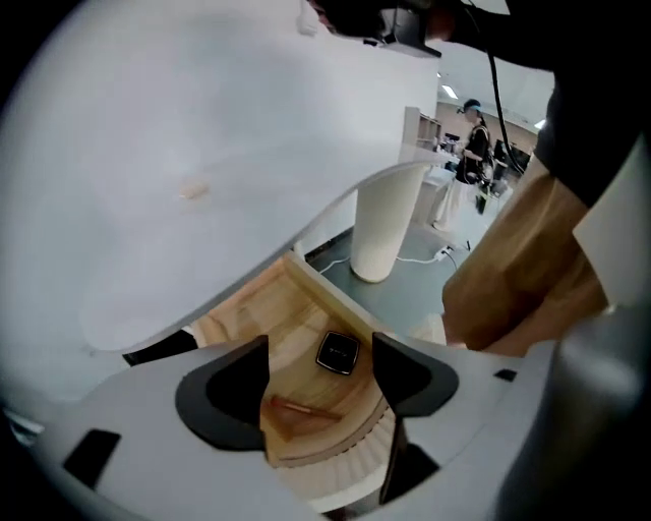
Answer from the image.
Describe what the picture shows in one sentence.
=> A gripper with two black fingers is held above a light wooden container holding a small black square object and a reddish-brown stick, beside a white table, with a person in brown bottoms close by and another person in the background.
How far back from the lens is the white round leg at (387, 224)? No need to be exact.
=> 60 cm.
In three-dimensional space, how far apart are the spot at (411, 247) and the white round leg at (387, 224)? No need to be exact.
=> 59 cm.
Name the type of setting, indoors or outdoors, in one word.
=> Indoors
